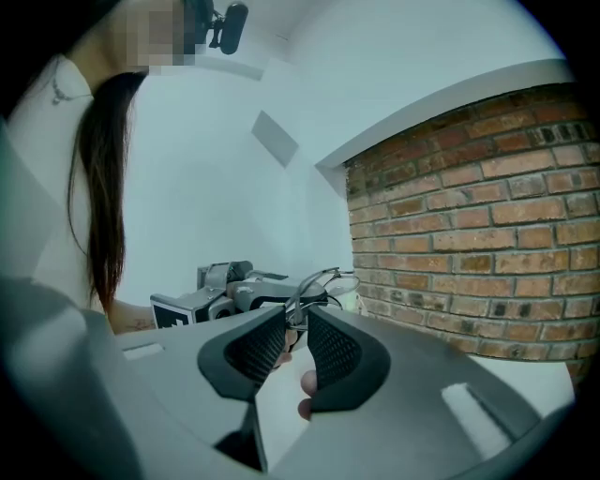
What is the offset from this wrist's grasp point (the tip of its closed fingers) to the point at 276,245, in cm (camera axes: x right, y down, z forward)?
(-9.6, -2.6, 47.2)

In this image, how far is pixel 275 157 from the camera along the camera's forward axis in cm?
60.2

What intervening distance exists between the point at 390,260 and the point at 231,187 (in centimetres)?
65.4

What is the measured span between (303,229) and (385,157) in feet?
1.337

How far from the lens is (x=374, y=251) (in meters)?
0.488

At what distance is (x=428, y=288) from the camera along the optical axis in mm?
322

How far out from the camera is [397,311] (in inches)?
15.76

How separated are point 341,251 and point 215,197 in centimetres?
54.3

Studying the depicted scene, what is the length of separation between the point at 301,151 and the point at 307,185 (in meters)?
0.150

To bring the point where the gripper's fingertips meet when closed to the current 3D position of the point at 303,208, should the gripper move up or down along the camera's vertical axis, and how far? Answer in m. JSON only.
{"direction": "up", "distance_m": 0.166}

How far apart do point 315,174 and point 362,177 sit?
0.190 meters

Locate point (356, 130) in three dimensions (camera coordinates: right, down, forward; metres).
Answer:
(0.167, -0.324, 0.346)

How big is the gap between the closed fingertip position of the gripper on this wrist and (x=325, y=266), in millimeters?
432

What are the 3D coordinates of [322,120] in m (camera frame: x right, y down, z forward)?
(0.081, -0.454, 0.445)

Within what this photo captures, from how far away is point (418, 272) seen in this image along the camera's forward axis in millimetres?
353

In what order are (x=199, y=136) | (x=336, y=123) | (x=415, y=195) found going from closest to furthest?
(x=415, y=195)
(x=336, y=123)
(x=199, y=136)

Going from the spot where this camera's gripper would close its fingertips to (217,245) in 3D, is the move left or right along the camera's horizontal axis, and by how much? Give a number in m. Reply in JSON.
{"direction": "left", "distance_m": 0.300}

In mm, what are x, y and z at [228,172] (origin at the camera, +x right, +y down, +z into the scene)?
(-296, -268, 509)

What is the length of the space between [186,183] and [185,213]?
119mm

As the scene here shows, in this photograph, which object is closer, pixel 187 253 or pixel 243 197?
pixel 187 253

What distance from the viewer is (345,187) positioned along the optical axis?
1.936ft

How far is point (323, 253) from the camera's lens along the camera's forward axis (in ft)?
1.719

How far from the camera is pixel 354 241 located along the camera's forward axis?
564 mm

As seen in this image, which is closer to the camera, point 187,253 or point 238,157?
point 187,253

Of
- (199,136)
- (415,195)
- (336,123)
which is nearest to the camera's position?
(415,195)

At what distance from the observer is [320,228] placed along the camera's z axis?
0.527m
